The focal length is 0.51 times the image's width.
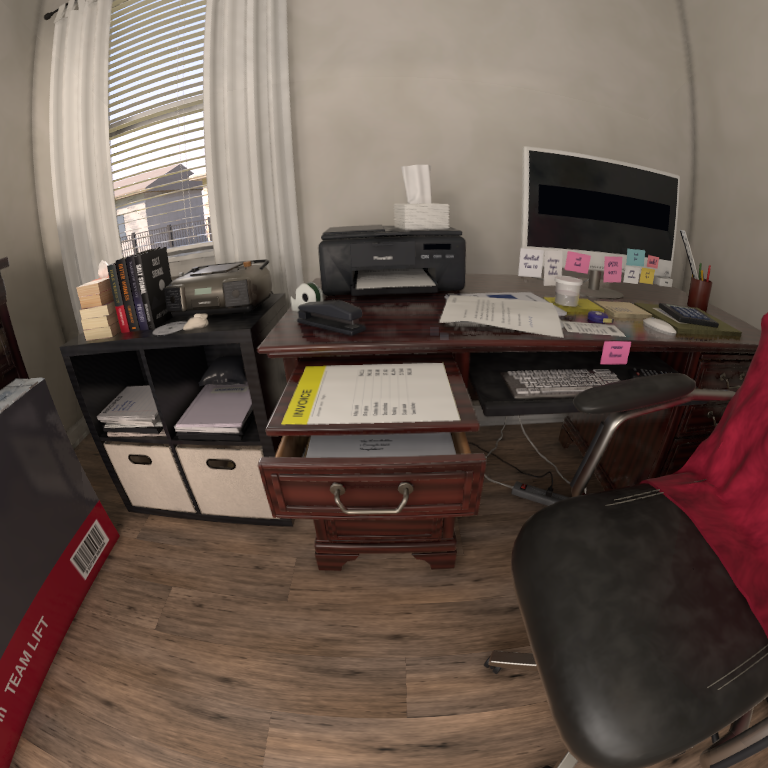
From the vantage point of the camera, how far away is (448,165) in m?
1.357

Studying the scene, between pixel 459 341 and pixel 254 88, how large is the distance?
1.250 m

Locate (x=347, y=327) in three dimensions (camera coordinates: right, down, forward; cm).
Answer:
(-7.8, -12.1, 83.2)

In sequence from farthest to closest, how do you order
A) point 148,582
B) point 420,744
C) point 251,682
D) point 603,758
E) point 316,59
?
point 316,59 > point 148,582 > point 251,682 > point 420,744 > point 603,758

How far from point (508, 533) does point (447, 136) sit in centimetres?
150.0

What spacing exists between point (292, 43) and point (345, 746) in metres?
2.276

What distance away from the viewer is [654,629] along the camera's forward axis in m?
0.377

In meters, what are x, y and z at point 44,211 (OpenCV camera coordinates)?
(-1.775, -0.902, 1.354)

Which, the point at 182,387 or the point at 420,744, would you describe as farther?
the point at 182,387

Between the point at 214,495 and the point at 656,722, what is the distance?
1373mm

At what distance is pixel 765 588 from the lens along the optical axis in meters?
0.356

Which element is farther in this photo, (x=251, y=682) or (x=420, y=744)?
(x=251, y=682)

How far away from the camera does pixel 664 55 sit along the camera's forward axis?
100.7cm

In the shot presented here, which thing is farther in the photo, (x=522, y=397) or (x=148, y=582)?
(x=148, y=582)

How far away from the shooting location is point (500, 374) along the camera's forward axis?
2.855ft

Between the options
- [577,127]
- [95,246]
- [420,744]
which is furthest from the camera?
[95,246]

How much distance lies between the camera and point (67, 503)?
3.134 ft

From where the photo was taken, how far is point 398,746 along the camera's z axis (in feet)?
2.096

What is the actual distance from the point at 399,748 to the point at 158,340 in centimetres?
125.1

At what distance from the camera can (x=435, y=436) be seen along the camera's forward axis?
63.8 cm

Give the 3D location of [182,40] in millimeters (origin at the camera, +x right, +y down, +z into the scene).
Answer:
(-891, -1519, 1086)

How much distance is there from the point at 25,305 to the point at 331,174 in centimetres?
166.7

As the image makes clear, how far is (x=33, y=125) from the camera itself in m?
1.123
